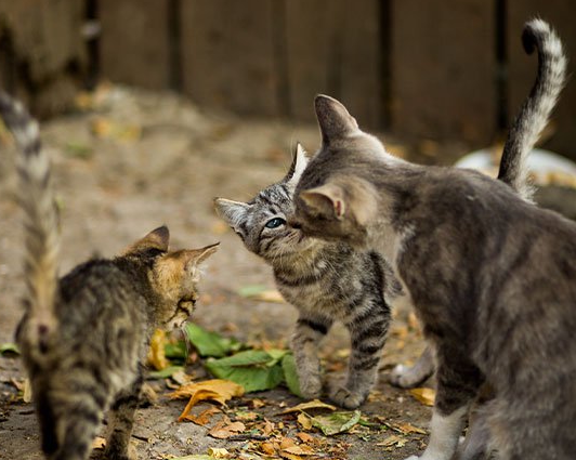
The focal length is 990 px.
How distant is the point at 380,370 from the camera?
5.57 meters

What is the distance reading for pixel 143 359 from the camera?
14.1ft

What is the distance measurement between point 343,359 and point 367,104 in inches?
129

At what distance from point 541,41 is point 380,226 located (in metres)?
1.27

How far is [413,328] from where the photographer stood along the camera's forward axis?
5988 mm

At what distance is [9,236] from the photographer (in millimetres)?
6953

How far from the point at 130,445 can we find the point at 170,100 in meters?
4.86

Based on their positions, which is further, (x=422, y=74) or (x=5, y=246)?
(x=422, y=74)

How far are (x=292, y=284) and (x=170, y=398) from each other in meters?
0.86

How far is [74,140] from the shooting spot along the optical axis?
8.18m

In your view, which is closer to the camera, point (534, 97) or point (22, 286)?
point (534, 97)

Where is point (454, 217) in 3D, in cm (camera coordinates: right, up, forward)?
(68, 5, 404)

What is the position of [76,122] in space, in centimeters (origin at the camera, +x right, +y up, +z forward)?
(-179, 91, 838)

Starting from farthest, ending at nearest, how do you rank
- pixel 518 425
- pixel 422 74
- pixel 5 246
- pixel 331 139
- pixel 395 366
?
pixel 422 74 → pixel 5 246 → pixel 395 366 → pixel 331 139 → pixel 518 425

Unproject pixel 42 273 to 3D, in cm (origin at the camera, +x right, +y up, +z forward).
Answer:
(-88, -16, 357)

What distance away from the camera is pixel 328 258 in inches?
199

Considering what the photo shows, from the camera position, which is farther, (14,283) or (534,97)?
(14,283)

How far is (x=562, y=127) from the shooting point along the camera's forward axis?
25.8 ft

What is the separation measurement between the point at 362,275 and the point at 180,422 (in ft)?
3.84

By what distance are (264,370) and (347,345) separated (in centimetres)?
78

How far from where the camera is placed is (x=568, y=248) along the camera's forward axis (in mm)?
3887

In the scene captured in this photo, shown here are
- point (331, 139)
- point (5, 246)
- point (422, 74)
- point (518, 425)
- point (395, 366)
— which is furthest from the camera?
point (422, 74)

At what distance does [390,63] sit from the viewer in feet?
27.2
